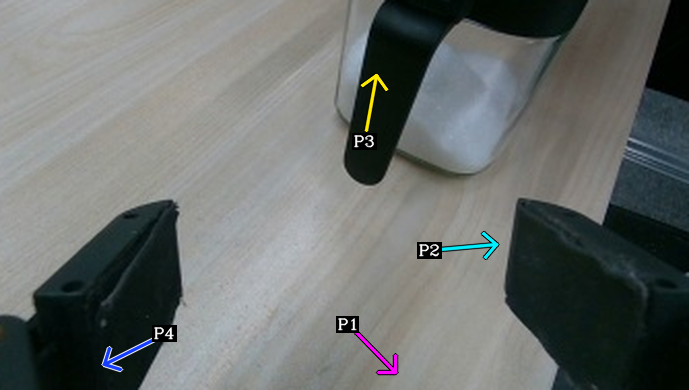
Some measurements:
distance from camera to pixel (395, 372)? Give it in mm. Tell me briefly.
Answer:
Close to 138 mm.
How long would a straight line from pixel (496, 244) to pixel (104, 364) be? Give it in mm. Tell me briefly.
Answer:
Around 143 mm.
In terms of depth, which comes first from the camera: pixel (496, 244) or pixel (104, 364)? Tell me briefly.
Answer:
The closer one is pixel (104, 364).
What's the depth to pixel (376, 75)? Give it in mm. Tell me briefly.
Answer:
It's about 130 mm away.
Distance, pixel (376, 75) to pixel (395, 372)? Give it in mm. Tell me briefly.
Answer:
They're about 89 mm apart.
